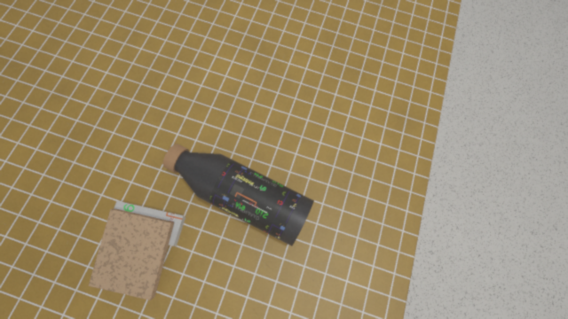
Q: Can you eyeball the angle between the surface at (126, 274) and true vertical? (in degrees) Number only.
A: 79
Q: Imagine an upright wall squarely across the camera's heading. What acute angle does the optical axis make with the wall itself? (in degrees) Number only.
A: 18
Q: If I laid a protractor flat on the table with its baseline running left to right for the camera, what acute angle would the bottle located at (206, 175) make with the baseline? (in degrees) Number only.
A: 27
